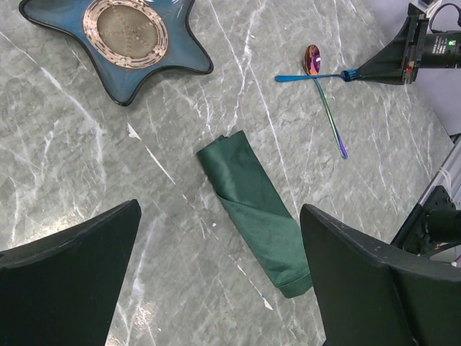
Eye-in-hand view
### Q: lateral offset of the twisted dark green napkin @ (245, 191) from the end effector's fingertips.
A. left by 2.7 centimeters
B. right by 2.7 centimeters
B

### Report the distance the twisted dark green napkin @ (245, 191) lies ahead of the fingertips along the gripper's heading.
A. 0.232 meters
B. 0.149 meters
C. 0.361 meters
B

